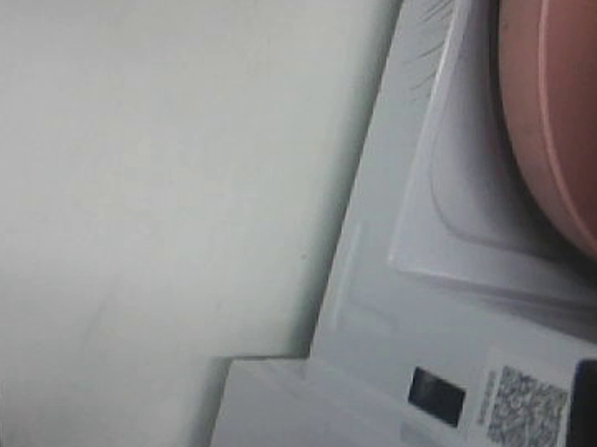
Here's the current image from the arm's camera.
Which of the QR sticker at [524, 414] and the spot at [193, 2] is at the greater distance from the camera?
=> spot at [193, 2]
How far into the scene is the spot at [509, 151], counting from the camera in metres? Number only.
=> 0.313
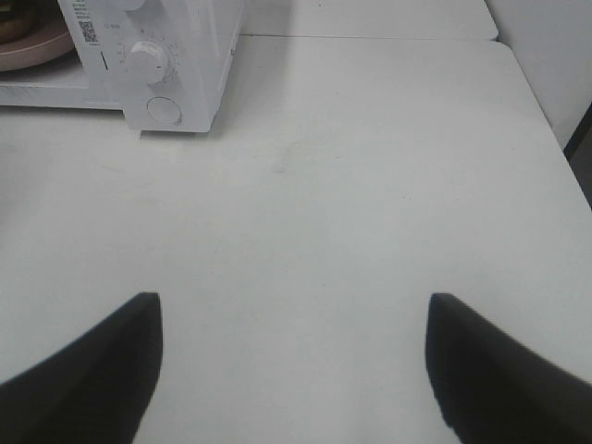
Which of the spot at [167, 323] and the pink plate at [32, 45] is at the greater distance from the camera?
=> pink plate at [32, 45]
How far into the scene is the spot at [250, 20], counting from the camera in metres? Number only.
=> 0.730
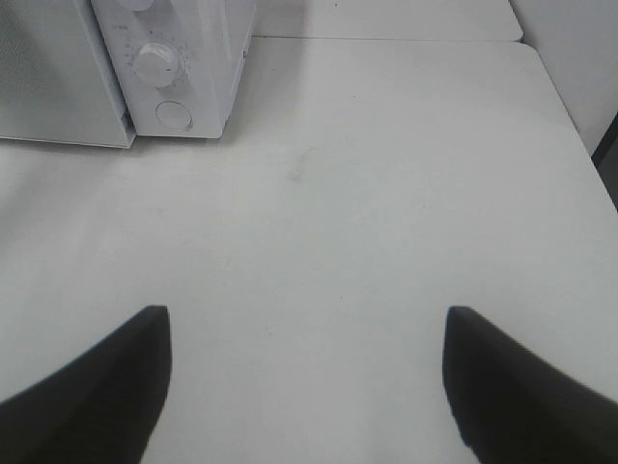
Which of the spot at [596, 435] and the spot at [605, 225] is at the greater distance from the camera?
=> spot at [605, 225]
How far into the scene is the microwave at [193, 49], counting from the camera in metres? Number only.
=> 0.446
